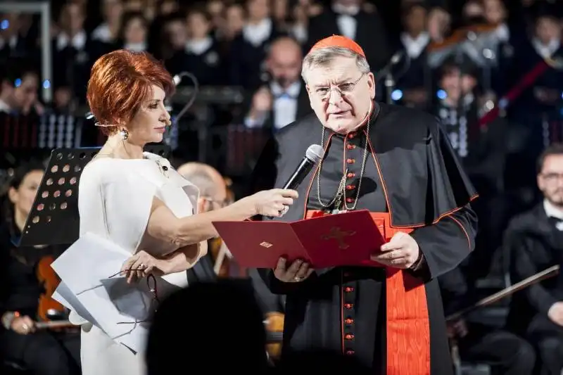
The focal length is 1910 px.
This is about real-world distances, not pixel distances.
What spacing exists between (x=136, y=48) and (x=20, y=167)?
19.6ft

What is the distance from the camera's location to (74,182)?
7315mm

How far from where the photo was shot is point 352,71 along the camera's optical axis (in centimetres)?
688

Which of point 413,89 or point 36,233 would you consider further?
point 413,89

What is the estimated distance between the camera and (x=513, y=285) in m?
11.5

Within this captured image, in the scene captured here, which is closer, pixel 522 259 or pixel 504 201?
pixel 522 259

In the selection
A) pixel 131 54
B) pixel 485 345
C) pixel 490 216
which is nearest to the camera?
pixel 131 54

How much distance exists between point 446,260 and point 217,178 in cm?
417

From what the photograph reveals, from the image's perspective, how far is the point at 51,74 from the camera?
1801 centimetres

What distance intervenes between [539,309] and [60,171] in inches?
193

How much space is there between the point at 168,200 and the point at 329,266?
62 cm

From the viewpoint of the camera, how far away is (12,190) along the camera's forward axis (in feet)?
39.5

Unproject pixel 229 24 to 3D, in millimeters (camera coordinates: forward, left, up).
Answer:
(18132, 499, 1546)

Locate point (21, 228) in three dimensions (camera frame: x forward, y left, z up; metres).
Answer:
(11.73, 1.60, -0.25)

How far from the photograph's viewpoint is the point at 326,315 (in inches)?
275

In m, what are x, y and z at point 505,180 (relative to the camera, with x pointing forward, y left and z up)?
(14.37, -1.69, 0.05)

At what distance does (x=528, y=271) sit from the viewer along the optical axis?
11.6 m

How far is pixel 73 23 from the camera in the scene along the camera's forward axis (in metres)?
18.8

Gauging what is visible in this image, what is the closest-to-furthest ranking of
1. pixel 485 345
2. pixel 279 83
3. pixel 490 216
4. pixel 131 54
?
pixel 131 54
pixel 485 345
pixel 490 216
pixel 279 83

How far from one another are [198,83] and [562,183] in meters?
5.97

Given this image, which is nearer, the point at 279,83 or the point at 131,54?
the point at 131,54

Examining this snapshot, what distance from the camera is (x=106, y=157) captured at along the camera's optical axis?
6737 millimetres

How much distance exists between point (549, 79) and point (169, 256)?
9.65 metres
